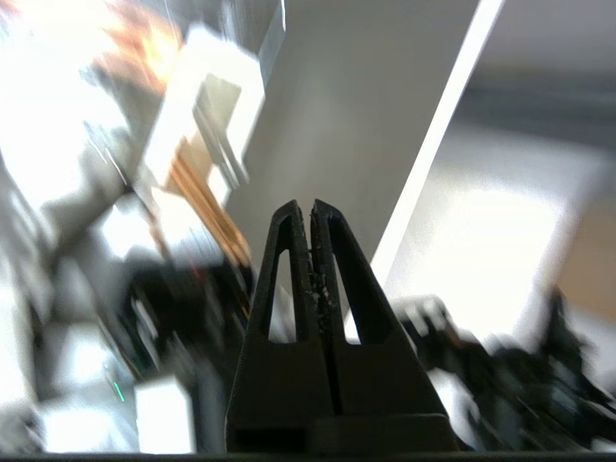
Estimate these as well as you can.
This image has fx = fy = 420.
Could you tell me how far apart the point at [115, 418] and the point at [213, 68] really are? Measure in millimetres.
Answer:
418mm
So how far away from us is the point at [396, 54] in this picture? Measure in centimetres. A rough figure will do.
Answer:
33cm
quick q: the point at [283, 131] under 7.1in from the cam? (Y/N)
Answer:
N
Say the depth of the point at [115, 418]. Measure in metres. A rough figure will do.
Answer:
0.48m
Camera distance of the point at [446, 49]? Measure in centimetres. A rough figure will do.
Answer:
29cm
